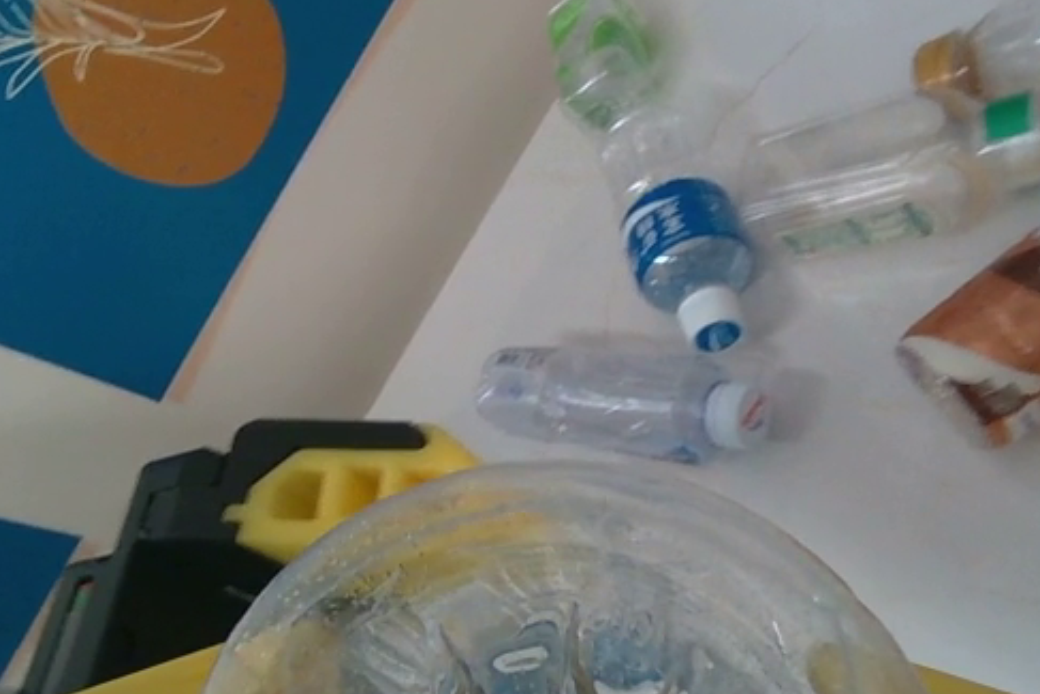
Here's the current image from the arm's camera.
Let's figure out how wide the white cap located at (710, 312) is.
3.1 centimeters
What's the distance from my viewpoint to the white cap located at (710, 312)?
42.3 centimeters
